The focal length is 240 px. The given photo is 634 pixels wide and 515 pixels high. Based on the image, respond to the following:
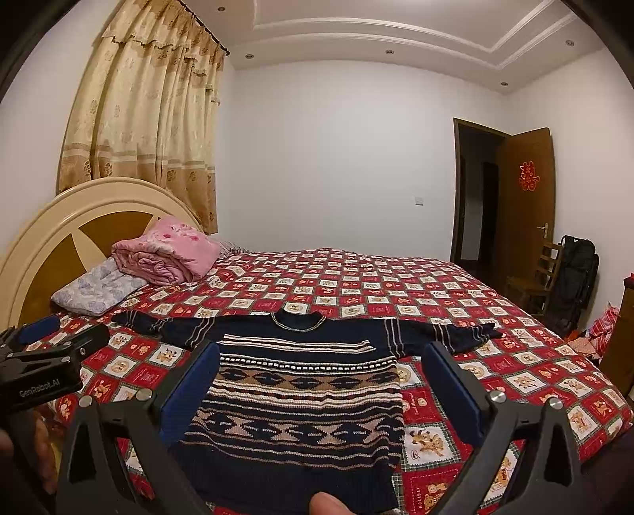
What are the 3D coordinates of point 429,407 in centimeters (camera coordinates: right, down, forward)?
(20.6, 24.9, 36.1)

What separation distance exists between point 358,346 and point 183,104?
1.91m

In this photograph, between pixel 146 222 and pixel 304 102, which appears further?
pixel 304 102

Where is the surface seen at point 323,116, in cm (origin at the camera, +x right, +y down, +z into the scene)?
(7.7, -166.9, 225.6)

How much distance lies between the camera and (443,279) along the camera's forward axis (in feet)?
3.70

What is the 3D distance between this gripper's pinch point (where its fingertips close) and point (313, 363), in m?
0.42

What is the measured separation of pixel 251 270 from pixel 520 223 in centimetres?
295.9

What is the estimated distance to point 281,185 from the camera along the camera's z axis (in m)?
2.46

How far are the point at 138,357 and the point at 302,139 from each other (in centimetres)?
248.7

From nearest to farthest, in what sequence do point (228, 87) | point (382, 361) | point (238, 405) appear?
1. point (238, 405)
2. point (382, 361)
3. point (228, 87)

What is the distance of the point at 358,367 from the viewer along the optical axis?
49.7 cm

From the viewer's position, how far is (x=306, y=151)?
236.0 cm

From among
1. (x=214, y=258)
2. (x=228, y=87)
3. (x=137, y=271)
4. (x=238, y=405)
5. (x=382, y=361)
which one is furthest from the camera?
(x=228, y=87)

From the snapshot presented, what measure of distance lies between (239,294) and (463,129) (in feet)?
10.46

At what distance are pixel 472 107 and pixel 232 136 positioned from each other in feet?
9.69

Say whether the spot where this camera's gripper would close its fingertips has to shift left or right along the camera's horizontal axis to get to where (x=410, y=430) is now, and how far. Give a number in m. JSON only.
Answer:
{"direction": "right", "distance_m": 0.153}

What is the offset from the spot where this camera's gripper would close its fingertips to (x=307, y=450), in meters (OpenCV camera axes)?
(-0.014, 0.228, 0.161)

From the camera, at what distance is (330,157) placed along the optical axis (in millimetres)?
2373

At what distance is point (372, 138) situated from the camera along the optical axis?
2299 mm

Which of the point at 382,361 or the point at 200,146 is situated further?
the point at 200,146

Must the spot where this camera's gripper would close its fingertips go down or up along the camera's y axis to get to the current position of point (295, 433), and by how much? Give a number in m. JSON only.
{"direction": "down", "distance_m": 0.218}

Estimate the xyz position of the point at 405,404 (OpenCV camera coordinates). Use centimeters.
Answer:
(16.3, 24.4, 37.8)

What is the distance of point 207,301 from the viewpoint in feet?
2.70

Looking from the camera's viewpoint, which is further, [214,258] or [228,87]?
[228,87]

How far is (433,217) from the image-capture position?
2.48 metres

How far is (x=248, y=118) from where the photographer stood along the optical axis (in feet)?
7.45

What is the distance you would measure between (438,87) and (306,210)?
228.5 centimetres
